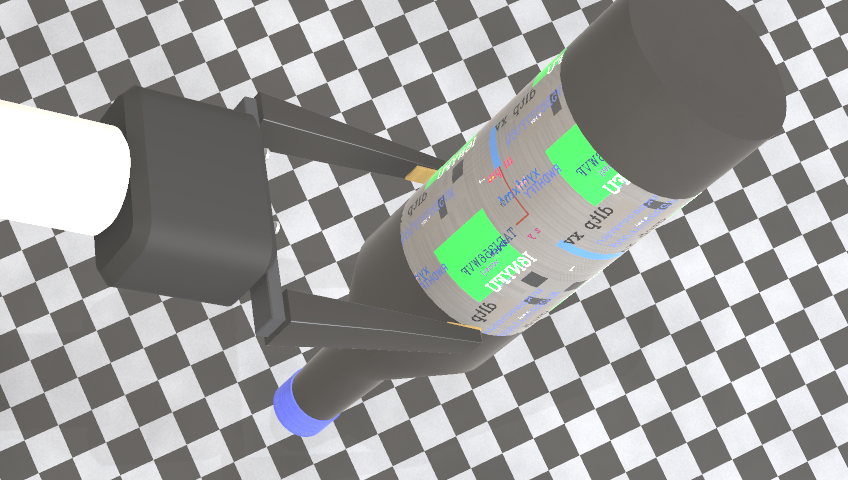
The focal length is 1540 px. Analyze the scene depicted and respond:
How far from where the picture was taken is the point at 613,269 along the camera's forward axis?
0.812 metres

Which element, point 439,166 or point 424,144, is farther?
point 424,144

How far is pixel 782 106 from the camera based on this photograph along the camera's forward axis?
1.888ft

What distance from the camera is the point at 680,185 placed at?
568 mm

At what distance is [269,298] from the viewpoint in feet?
1.898

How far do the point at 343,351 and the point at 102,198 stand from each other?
18.7 cm

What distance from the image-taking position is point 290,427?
752 mm

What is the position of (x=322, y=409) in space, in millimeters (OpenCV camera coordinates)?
(-49, 81, 738)

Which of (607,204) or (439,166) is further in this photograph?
(439,166)

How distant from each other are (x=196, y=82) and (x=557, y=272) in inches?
11.07

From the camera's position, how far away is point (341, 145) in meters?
0.646

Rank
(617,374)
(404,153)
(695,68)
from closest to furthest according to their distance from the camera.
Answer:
(695,68) → (404,153) → (617,374)

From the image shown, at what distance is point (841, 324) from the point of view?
0.817 metres

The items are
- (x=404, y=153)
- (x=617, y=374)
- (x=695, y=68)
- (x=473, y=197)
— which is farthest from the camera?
(x=617, y=374)

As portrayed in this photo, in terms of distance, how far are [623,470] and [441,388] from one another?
0.337 feet

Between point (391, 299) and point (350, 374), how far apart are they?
76 mm

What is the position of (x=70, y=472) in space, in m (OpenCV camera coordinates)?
(-0.176, 0.116, 0.768)

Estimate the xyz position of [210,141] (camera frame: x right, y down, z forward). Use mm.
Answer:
(-81, -37, 583)

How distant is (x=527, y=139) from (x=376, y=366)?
15.3cm

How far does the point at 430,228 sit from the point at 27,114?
0.561ft

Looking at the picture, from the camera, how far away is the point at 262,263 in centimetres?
57.2

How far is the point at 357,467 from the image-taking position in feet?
2.562

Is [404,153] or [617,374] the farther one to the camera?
[617,374]
